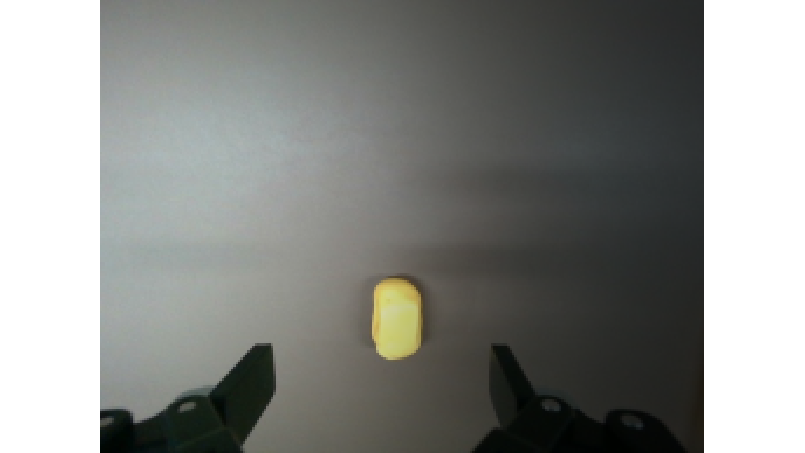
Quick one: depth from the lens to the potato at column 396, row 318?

38.0 centimeters

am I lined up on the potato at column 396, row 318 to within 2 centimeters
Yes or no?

No

